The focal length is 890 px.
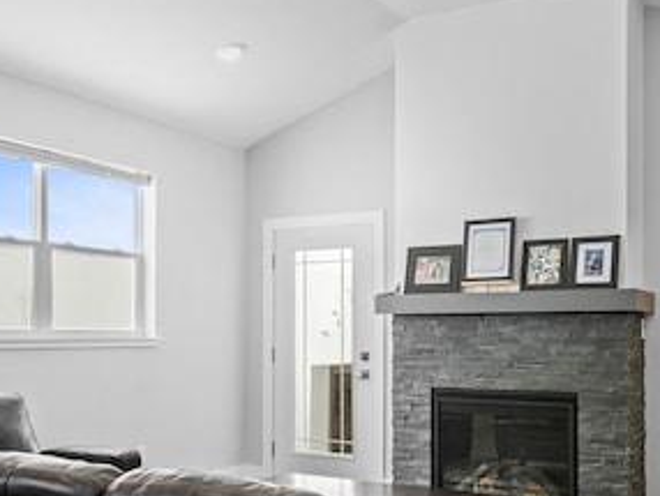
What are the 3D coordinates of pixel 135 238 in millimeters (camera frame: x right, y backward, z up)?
(-1331, -6103, 53)

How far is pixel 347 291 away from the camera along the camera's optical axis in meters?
6.43

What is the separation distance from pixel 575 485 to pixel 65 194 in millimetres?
3543

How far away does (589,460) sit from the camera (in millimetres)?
4854

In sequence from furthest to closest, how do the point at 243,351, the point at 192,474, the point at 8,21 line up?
the point at 243,351, the point at 8,21, the point at 192,474

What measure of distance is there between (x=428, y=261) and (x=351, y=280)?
3.50ft

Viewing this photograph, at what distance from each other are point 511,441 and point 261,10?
2864 mm

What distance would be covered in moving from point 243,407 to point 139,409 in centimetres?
112

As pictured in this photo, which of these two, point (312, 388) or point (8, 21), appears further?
point (312, 388)

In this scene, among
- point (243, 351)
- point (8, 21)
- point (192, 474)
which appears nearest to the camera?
point (192, 474)

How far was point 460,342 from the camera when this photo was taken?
530cm

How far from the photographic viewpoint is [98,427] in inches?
218

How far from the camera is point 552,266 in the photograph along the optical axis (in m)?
5.05

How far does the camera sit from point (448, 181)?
5.49 metres

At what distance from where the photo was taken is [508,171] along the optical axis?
17.4 feet

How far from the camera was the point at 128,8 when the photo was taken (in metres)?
4.79

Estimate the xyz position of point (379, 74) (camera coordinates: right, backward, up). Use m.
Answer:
(0.35, -6.47, 1.22)

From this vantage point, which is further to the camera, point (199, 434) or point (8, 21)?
point (199, 434)

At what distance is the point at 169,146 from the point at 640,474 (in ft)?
12.3

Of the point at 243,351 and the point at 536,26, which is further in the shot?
the point at 243,351

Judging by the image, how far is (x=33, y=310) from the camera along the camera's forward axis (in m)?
5.31

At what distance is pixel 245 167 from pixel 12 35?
2472mm

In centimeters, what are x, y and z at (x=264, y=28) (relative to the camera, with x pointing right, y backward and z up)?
(-38, -535, 127)
